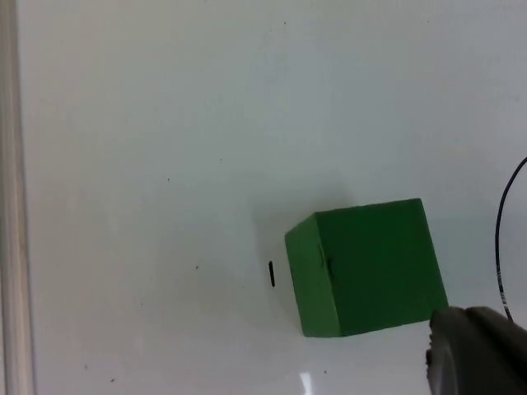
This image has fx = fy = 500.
Input: open gripper how much for the green cube?
(a) 1.6 inches
(b) 2.6 inches
Output: (b)
Input: Estimate the distance between the camera and the green cube.
(a) 4.0 inches
(b) 15.4 inches
(c) 7.8 inches
(d) 2.0 inches
Output: (c)
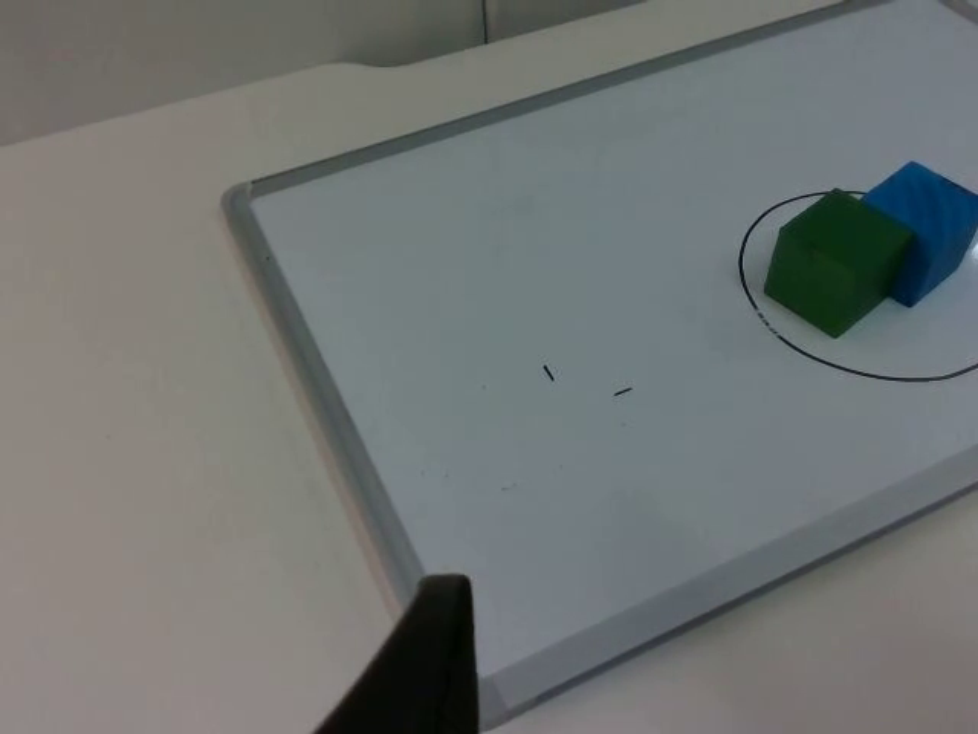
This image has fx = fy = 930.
Input: Estimate the distance between the camera and the green cube at x=836, y=260.
(a) 30.4 inches
(b) 12.0 inches
(c) 48.4 inches
(d) 19.1 inches
Output: (d)
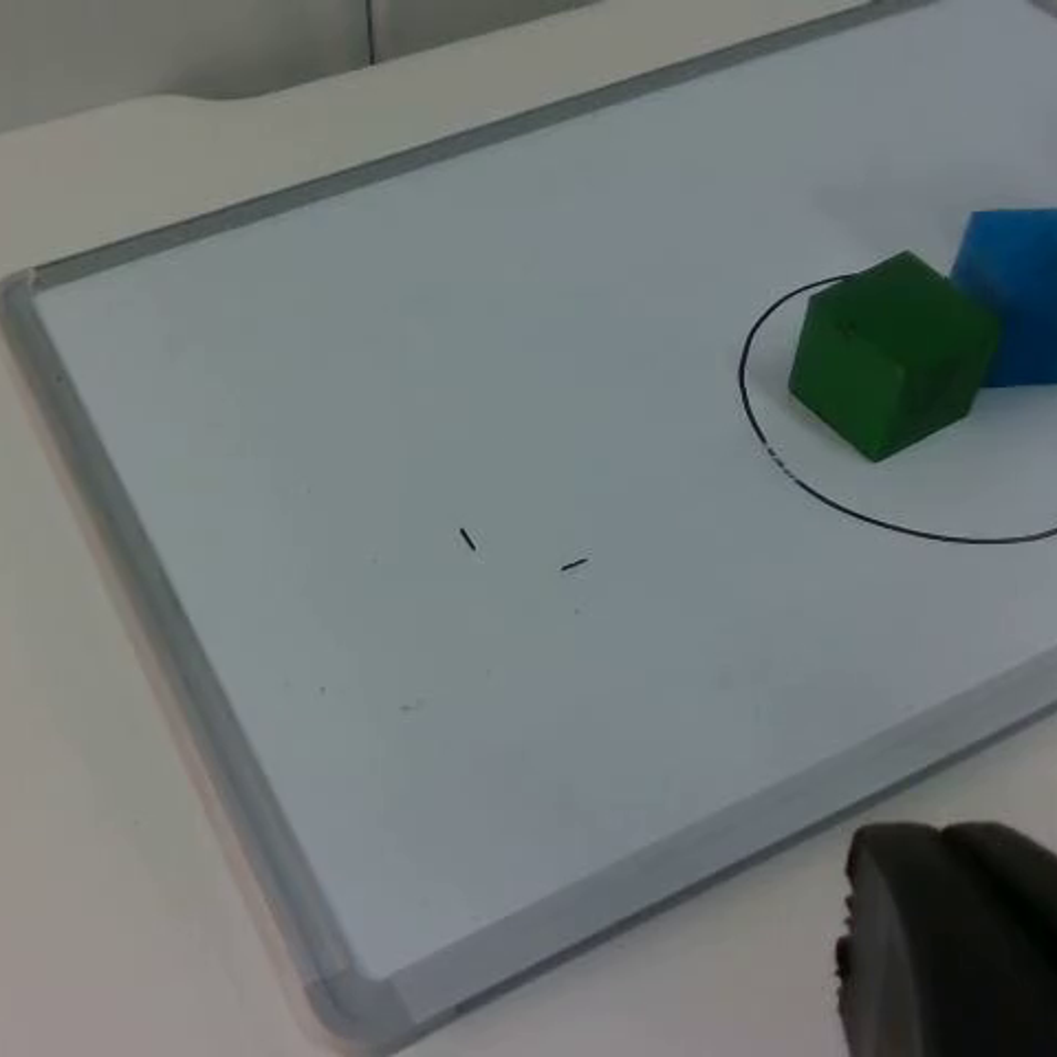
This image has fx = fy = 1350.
Input: Estimate the distance between the camera and the blue cube at x=1027, y=263.
(a) 10.7 inches
(b) 20.1 inches
(c) 5.7 inches
Output: (b)
